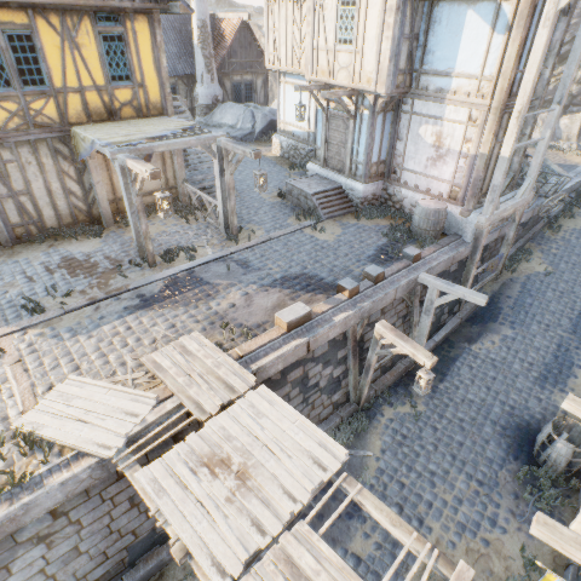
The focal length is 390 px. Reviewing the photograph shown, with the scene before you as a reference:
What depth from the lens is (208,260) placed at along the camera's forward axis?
11.1 m

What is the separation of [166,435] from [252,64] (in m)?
25.3

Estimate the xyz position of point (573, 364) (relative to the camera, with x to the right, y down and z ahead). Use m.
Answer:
(8.91, 2.34, 11.85)

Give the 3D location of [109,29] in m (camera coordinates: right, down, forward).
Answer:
(-4.98, -7.21, 10.89)

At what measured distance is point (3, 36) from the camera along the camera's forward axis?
379 inches

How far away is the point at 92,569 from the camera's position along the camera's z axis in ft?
22.6

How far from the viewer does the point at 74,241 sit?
1209cm

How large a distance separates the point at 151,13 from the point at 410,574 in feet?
47.0

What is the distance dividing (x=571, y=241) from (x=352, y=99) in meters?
11.5

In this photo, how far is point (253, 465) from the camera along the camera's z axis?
226 inches

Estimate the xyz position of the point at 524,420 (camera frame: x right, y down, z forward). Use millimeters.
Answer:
(6548, 3632, 10567)

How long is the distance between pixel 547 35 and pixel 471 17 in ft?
7.13

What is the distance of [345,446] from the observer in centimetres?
998

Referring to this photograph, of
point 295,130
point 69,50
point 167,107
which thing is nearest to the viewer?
point 69,50

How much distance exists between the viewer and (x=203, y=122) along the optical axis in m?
24.0

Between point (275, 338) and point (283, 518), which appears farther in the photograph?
point (275, 338)

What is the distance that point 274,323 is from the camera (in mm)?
8890

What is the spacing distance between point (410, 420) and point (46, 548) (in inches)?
331

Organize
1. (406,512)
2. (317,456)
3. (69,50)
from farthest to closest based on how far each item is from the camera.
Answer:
(69,50), (406,512), (317,456)

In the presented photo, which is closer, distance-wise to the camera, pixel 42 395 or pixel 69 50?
pixel 42 395

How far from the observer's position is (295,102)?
1799 centimetres

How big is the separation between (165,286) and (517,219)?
39.6 ft

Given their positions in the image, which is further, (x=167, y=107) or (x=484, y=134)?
(x=167, y=107)
